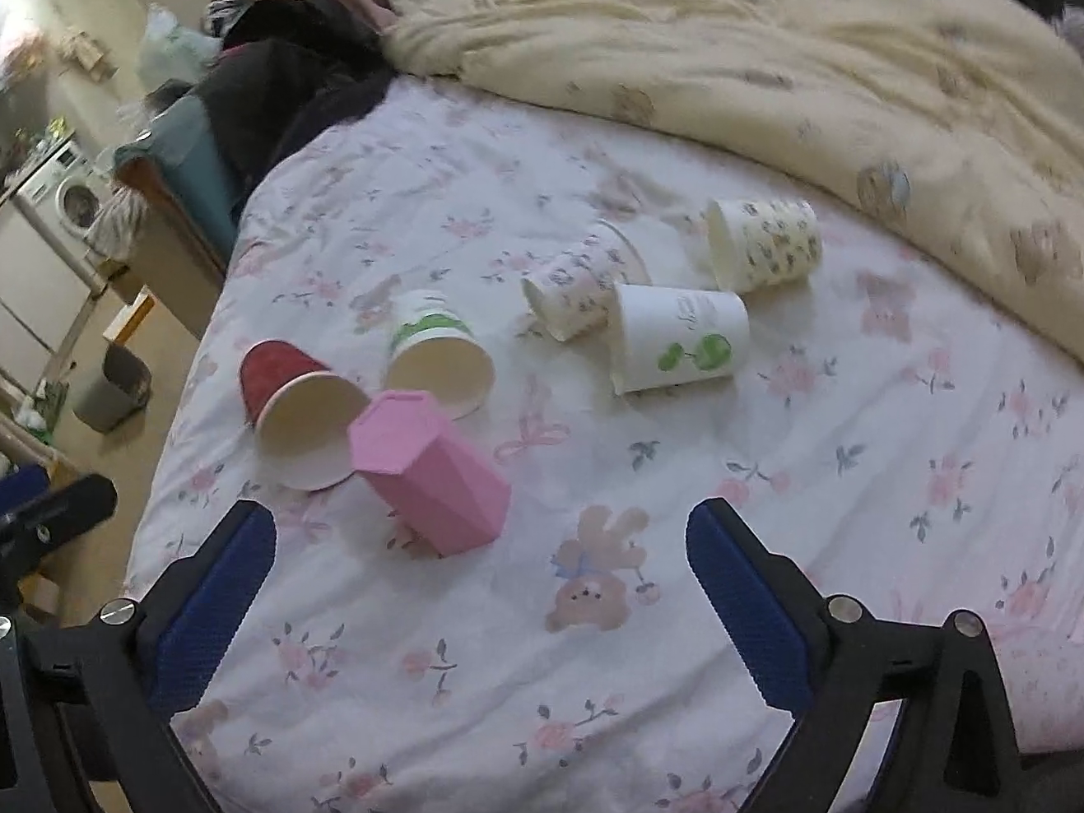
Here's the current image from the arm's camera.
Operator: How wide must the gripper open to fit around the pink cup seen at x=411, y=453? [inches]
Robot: 2.0
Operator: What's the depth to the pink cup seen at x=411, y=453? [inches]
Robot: 9.1
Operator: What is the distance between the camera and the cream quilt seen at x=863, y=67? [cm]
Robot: 36.0
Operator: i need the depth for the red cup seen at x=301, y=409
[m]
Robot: 0.311
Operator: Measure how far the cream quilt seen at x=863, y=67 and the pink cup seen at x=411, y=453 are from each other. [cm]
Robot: 59.0
